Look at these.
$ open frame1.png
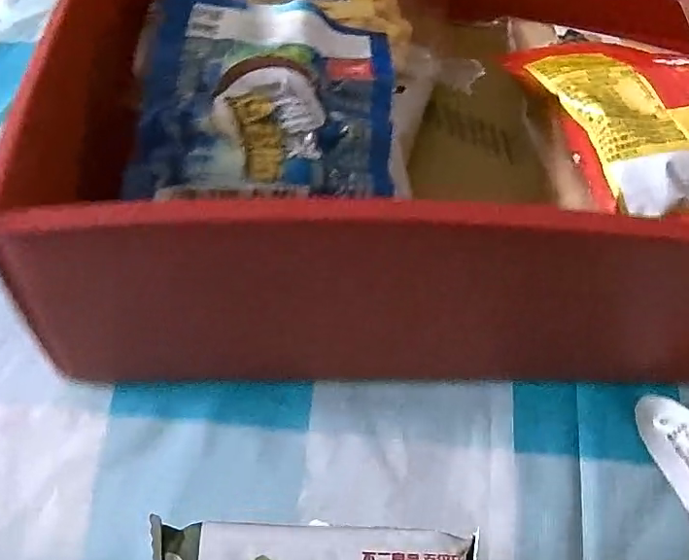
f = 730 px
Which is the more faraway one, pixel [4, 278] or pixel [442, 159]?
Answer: pixel [442, 159]
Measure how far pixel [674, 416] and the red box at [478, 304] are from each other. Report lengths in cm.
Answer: 7.4
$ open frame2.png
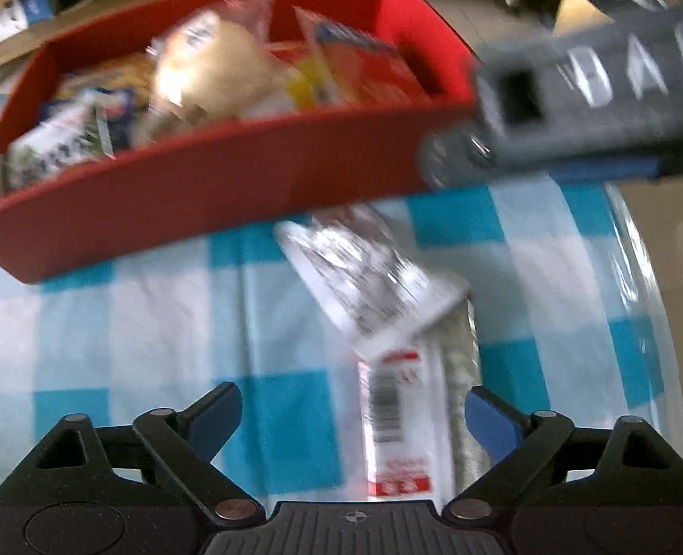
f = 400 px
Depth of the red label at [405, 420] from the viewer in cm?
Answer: 16.7
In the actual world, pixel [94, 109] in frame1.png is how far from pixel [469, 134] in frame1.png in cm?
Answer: 12.8
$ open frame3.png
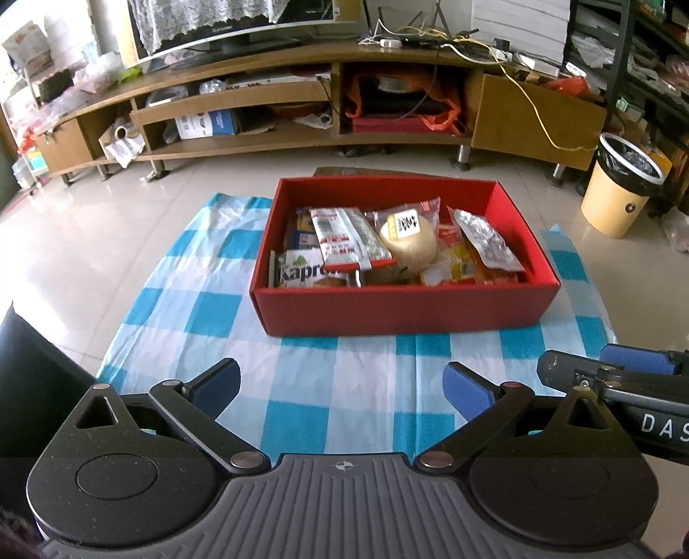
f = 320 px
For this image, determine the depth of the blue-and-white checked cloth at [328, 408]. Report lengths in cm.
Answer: 26.6
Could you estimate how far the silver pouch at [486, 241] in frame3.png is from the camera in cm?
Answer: 29.5
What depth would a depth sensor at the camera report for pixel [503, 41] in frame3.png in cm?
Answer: 69.6
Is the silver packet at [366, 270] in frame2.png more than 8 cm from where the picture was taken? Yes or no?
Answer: Yes
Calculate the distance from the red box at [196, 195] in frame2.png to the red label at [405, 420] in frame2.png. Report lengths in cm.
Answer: 14.0
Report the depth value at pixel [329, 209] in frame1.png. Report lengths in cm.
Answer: 14.1
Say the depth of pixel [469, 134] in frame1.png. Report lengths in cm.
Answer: 25.5
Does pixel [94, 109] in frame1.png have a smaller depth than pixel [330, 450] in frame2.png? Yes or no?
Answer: No
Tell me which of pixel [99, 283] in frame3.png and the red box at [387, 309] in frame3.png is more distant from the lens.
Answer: pixel [99, 283] in frame3.png
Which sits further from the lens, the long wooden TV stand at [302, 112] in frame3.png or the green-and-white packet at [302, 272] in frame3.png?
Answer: long wooden TV stand
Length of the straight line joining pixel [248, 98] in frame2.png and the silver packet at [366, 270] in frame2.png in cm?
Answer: 10.8
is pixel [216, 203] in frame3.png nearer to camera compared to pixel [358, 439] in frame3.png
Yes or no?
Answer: No
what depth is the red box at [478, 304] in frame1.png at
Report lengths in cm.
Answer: 16.6
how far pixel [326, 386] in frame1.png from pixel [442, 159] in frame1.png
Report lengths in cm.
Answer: 9.5
